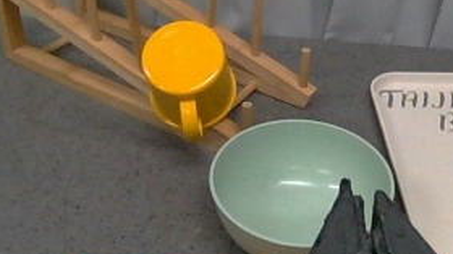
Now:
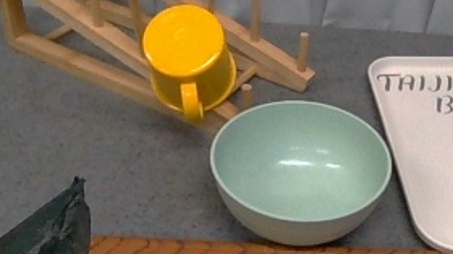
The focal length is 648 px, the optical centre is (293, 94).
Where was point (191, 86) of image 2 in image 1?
[191, 104]
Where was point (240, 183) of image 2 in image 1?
[239, 205]
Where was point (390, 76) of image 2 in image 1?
[393, 92]
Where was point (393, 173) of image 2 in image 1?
[396, 194]
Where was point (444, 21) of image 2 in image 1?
[447, 36]
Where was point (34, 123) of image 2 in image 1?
[31, 139]
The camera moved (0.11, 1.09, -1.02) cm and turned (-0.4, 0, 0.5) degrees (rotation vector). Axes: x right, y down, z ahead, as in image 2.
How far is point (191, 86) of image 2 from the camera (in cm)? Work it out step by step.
Match in image 1: (191, 104)
Lens distortion: small
Corrected for the turn = (191, 104) rotated by (0.4, 0, -0.5) degrees = (191, 100)
Disparity in y = 100 - 86 = 14 px
Pixels from centre = 100 - 94 = 6 px
Depth = (focal length * move down - pixels from centre * move ahead) / disparity = (648 * 1.09 - 6 * (-1.02)) / 14 = (706.32 - (-6.12)) / 14 = 712.44 / 14 = 50.9 cm
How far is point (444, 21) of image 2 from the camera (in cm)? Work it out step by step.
Match in image 1: (447, 36)
Lens distortion: small
Corrected for the turn = (447, 36) rotated by (0.4, 0, -0.5) degrees = (447, 30)
Disparity in y = 30 - 21 = 9 px, too small to triangulate
Estimated depth ~ 76.5 cm
